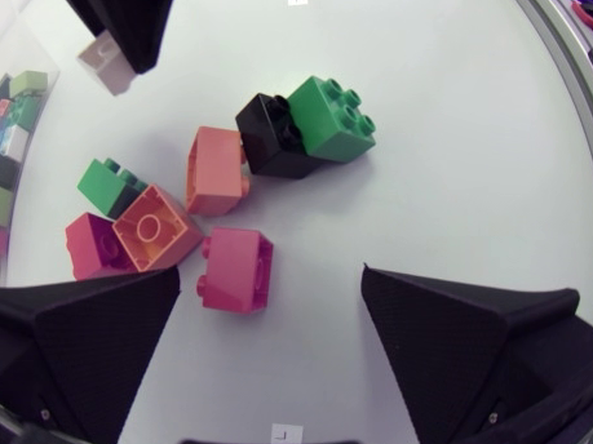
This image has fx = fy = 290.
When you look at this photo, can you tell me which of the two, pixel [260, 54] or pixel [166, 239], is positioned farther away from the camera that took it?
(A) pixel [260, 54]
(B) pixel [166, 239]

(A)

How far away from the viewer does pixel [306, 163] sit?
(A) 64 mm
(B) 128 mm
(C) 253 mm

(B)

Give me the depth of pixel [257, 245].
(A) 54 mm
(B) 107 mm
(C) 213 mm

(B)

